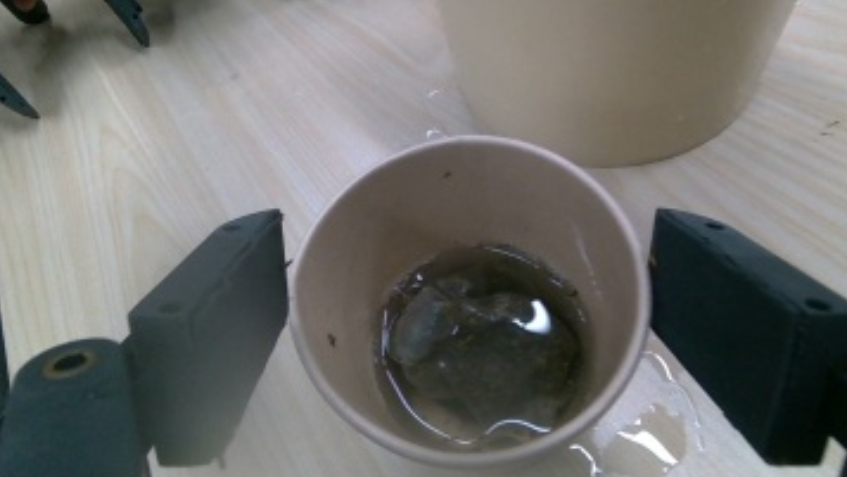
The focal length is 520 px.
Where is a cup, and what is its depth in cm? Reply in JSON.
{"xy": [473, 191], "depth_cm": 13.8}
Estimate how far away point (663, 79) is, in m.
0.171
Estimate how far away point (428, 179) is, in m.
0.134
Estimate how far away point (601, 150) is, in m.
0.204
